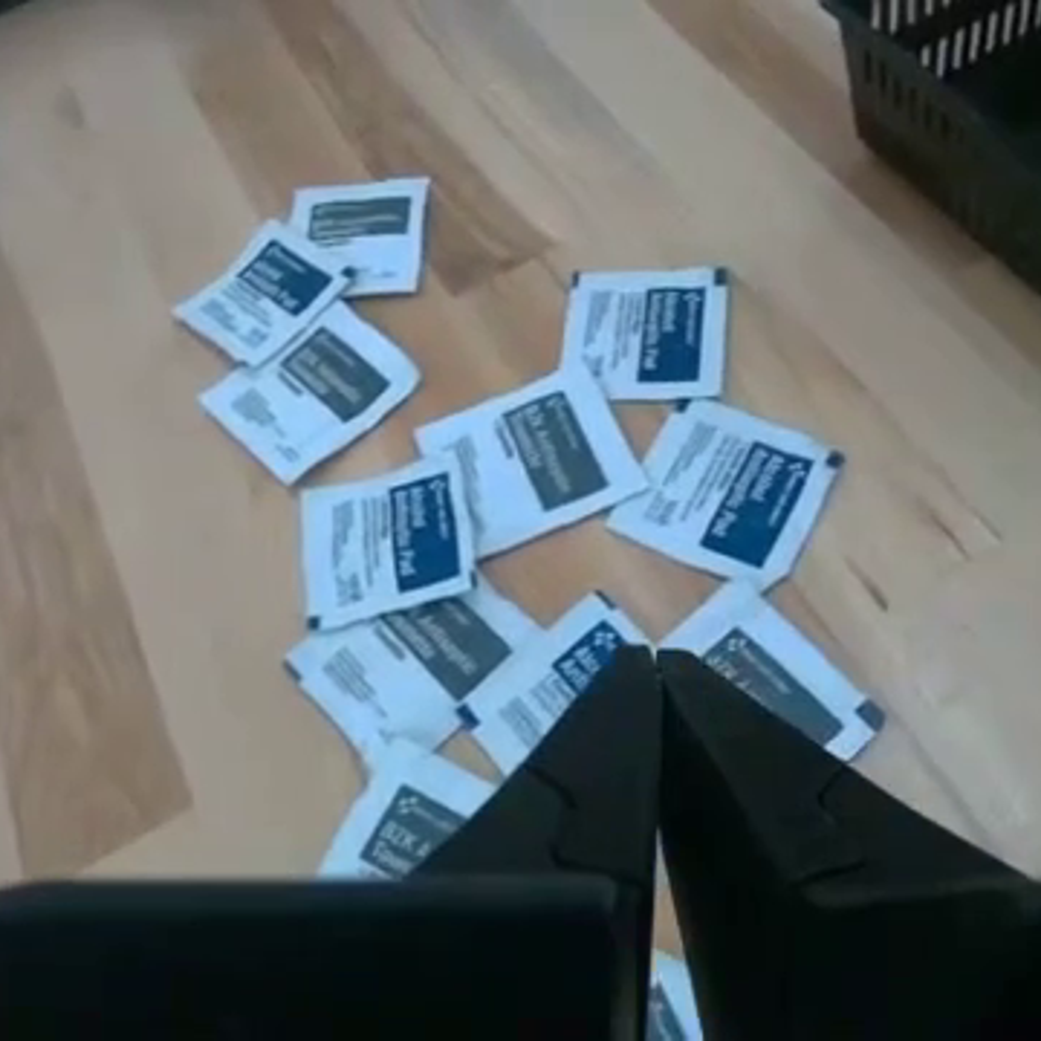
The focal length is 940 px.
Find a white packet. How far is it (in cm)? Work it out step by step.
Position in the image: (542, 449)
Endpoints: (467, 487), (617, 425)
Apparent span = sqrt((617 - 467)^2 + (487 - 425)^2) = 162 px
True span ≈ 4.8 cm
Distance = focal length * true span / apparent span = 940 * 4.8 / 162 = 27.9 cm
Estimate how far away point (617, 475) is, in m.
0.27
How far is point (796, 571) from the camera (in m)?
0.25
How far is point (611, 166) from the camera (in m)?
0.33
